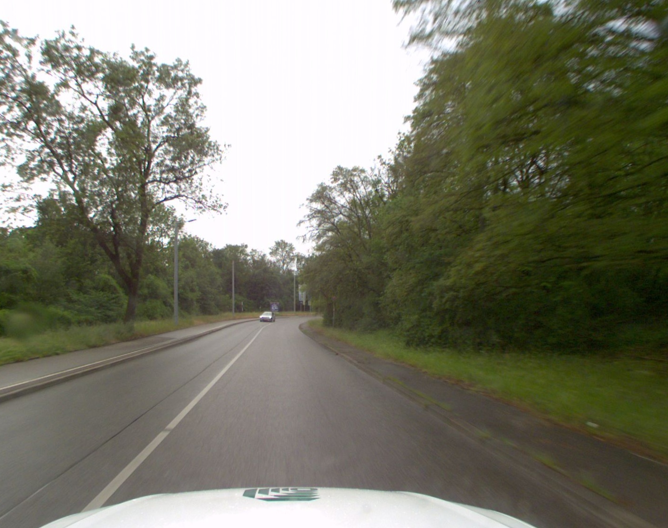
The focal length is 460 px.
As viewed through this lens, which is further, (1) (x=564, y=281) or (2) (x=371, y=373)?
(1) (x=564, y=281)

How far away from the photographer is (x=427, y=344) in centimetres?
1733

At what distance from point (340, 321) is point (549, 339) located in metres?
27.6

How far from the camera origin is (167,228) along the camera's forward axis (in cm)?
5185

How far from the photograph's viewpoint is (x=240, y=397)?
27.4 ft

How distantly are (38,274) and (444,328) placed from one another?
96.3 ft

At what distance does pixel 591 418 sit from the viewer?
590 cm

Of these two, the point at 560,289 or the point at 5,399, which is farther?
the point at 560,289

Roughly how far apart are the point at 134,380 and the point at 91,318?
23009 mm

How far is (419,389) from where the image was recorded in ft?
27.7

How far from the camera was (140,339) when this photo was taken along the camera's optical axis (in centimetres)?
2332

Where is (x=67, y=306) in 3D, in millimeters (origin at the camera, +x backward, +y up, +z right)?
(-30473, -2916, -19223)

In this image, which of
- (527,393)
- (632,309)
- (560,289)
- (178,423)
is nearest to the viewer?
(178,423)

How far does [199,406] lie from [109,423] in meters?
1.68

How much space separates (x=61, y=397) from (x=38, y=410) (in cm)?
134

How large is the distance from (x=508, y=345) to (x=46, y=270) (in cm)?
3308

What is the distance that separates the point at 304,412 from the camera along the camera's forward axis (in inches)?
280

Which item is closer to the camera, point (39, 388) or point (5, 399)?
point (5, 399)

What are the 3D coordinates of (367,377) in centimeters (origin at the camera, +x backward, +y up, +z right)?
(-1125, -279, 78)

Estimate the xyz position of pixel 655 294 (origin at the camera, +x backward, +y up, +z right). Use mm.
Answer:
(-18567, -1211, 11638)

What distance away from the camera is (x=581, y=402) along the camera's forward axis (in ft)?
19.7

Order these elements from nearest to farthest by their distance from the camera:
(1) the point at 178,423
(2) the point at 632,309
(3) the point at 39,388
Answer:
1. (1) the point at 178,423
2. (3) the point at 39,388
3. (2) the point at 632,309

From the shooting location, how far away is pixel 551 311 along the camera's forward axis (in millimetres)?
18491
